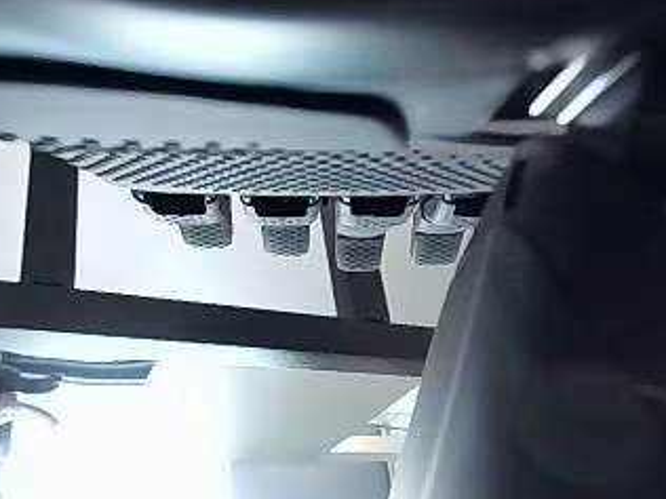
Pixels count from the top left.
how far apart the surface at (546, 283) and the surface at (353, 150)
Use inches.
1.0 inches.
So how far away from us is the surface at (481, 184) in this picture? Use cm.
7.8 centimeters.
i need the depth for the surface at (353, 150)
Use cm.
7.0 centimeters.
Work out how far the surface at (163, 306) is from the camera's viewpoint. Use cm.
29.5 centimeters.
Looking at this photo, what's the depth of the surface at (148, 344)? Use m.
0.285 meters.
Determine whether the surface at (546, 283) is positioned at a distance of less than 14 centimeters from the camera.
Yes.
